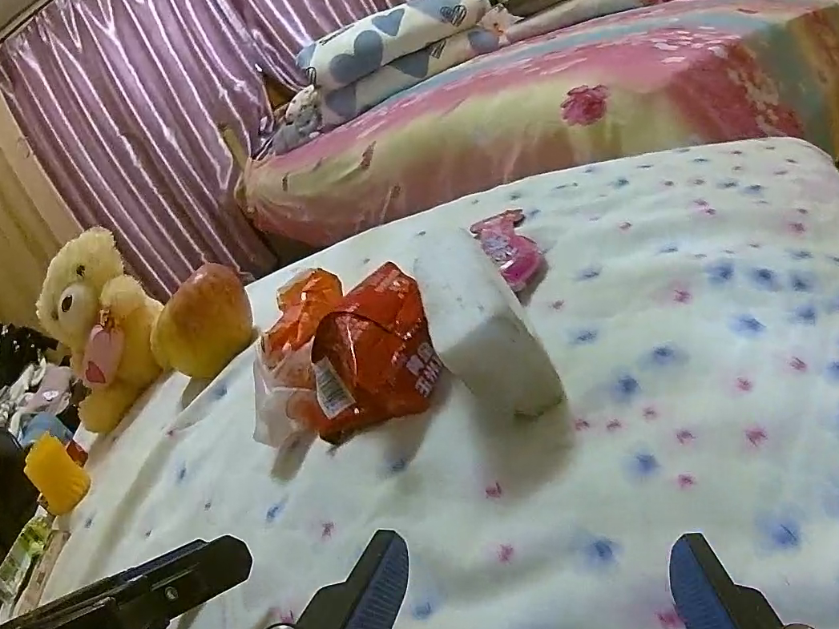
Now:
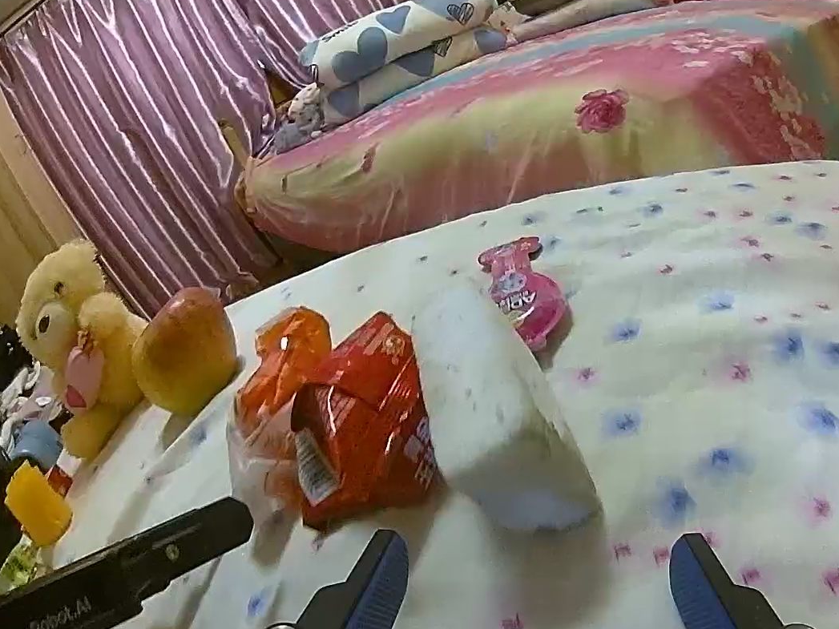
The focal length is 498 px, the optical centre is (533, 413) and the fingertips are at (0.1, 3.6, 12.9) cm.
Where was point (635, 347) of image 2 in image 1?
[597, 283]
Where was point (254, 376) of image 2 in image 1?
[278, 323]
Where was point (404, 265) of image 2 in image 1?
[404, 240]
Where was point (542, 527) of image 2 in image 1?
[519, 413]
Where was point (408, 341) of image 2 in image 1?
[411, 281]
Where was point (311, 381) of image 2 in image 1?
[332, 312]
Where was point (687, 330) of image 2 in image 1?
[637, 268]
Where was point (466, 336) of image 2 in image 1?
[459, 263]
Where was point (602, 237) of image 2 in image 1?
[575, 206]
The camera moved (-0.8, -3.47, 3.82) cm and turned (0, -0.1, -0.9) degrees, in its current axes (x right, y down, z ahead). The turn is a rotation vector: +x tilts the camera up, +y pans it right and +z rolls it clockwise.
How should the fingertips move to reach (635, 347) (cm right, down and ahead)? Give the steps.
Same point in image 1: (597, 283)
Lens distortion: small
Corrected for the turn = (597, 283) rotated by (0, 0.1, 0.9) degrees = (600, 284)
Parallax in y = 284 - 347 = -63 px
Pixels from centre = 284 - 413 = -129 px
Depth = (focal length × move down - pixels from centre × move ahead) / parallax = (498 × (-3.47) - (-129) × 3.82) / (-63) = (-1728.06 - (-492.78)) / (-63) = -1235.28 / (-63) = 19.6 cm
Right of the camera = (x - centre x) × depth / focal length = (635 - 533) × 19.6 / 498 = 4.0 cm
Down from the camera = (y - centre y) × depth / focal length = (347 - 413) × 19.6 / 498 = -2.6 cm
From the fingertips = (right, down, depth) - fingertips = (4.0, -2.6, 19.6) - (0.1, 3.6, 12.9) = (3.9, -6.2, 6.7) cm
Between the fingers? no
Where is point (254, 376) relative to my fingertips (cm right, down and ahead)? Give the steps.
Same point in image 1: (278, 323)
Lens distortion: too large to triangulate
Estimated depth ≈ 20.6 cm
Right of the camera ≈ -13.1 cm
Down from the camera ≈ -1.7 cm
From the fingertips = (right, down, depth) - fingertips = (-13.1, -1.7, 20.6) - (0.1, 3.6, 12.9) = (-13.2, -5.3, 7.7) cm
Between the fingers? no
